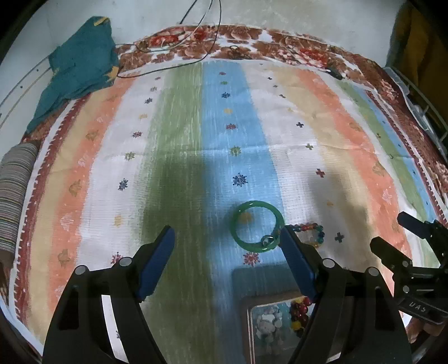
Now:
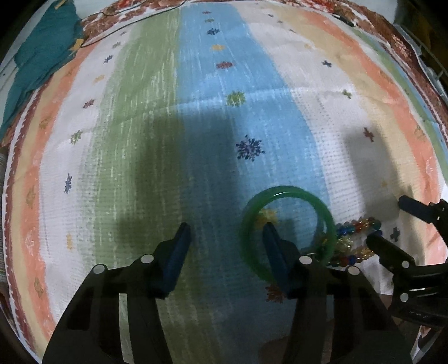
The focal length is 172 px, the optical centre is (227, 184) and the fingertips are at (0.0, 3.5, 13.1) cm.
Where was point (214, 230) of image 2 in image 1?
[217, 220]
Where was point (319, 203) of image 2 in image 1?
[277, 211]
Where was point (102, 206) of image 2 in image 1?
[151, 201]
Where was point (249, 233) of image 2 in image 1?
[235, 223]
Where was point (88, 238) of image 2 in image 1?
[138, 217]
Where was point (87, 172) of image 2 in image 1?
[140, 180]
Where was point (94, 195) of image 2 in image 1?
[145, 194]
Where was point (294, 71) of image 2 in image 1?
[274, 132]
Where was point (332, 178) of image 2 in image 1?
[286, 198]
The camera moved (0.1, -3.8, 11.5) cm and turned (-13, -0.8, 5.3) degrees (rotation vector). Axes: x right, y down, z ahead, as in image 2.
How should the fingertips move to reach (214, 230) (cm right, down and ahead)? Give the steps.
In image 1: (217, 220)
Lens distortion: small
With the camera's turn undone = (217, 220) rotated by (13, 0.8, -5.3) degrees = (221, 181)
Disparity in y = 181 - 230 = -49 px
Pixels from centre = 181 - 184 = -3 px
Depth = (focal length * move down - pixels from centre * move ahead) / disparity = (172 * (-3.8) - (-3) * 11.5) / (-49) = (-653.6 - (-34.5)) / (-49) = -619.1 / (-49) = 12.6 cm
Right of the camera = (x - centre x) * depth / focal length = (214 - 227) * 12.6 / 172 = -1.0 cm
Down from the camera = (y - centre y) * depth / focal length = (230 - 184) * 12.6 / 172 = 3.4 cm
Offset = (right, down, depth) - fingertips = (-1.0, 3.4, 12.6) - (0.0, 3.5, 13.1) = (-1.0, -0.1, -0.5) cm
If I closed now, would that point be between the fingertips? yes
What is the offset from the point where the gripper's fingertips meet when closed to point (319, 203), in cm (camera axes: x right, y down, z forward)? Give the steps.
In image 1: (277, 211)
Lens distortion: too large to triangulate
Depth ~ 12.3 cm
Right of the camera ~ 7.4 cm
Down from the camera ~ 1.5 cm
Offset = (right, down, depth) - fingertips = (7.4, 1.5, 12.3) - (0.0, 3.5, 13.1) = (7.4, -2.0, -0.8) cm
If I closed now, would that point be between the fingertips? no
